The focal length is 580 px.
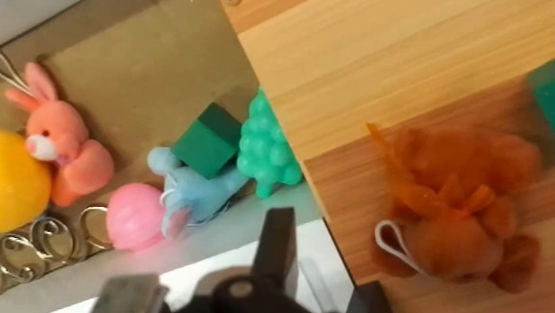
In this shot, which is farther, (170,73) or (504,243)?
(170,73)

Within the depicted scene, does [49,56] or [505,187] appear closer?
[505,187]

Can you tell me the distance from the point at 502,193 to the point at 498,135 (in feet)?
0.07

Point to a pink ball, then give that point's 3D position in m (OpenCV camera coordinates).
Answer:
[134,215], at (-0.083, 0.035, 0.363)

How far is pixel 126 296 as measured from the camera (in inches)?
4.35

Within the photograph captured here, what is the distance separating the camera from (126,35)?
36.2cm

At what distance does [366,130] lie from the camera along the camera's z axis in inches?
9.18

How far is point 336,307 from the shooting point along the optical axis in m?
0.26

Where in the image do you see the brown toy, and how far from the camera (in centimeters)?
[448, 230], 20.4 centimeters

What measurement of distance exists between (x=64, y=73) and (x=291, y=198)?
6.97 inches

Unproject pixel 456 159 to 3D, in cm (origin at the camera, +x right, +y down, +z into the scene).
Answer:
(6.4, 0.1, 20.3)

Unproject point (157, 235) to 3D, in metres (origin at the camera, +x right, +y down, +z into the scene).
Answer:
(-0.070, 0.047, 0.360)

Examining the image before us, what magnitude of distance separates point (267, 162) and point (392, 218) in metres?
0.11

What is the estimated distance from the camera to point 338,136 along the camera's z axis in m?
0.24

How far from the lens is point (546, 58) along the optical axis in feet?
0.66

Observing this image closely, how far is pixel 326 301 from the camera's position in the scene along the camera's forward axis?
0.26 metres

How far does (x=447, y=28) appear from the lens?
0.21 meters

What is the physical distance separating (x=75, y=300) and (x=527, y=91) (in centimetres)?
25.2

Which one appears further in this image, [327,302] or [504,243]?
[327,302]

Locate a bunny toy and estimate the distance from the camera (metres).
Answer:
[64, 138], 0.367 metres
